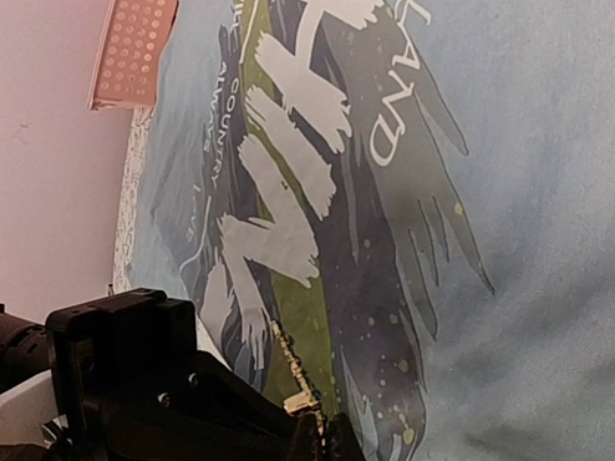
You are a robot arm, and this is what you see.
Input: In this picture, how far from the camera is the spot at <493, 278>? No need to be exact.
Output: 10 cm
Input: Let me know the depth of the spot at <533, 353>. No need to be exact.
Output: 9 cm
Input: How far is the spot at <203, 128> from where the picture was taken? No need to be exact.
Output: 31 cm
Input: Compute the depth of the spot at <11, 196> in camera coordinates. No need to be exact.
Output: 65 cm
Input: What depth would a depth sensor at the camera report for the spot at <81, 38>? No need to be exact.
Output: 64 cm
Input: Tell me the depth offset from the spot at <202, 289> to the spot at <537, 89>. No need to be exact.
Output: -20 cm
